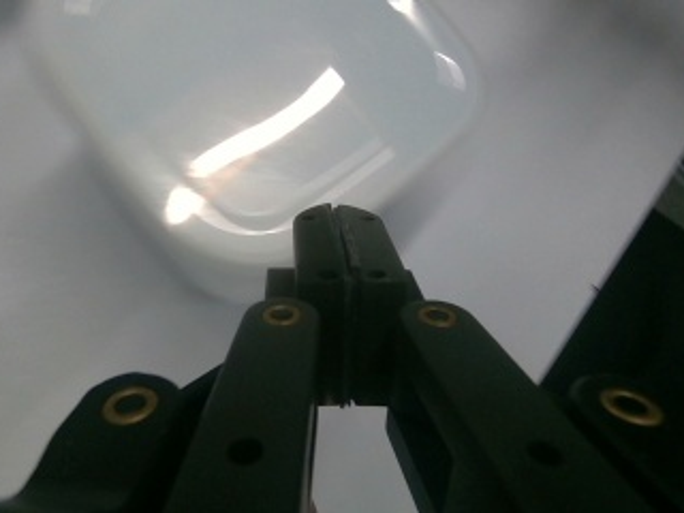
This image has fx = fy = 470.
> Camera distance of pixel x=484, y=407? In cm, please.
6.1
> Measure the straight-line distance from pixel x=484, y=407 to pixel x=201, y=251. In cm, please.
13.9
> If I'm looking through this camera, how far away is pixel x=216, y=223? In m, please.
0.182
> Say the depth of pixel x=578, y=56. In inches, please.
11.0
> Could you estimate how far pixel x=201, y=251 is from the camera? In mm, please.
177
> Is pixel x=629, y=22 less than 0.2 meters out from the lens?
No
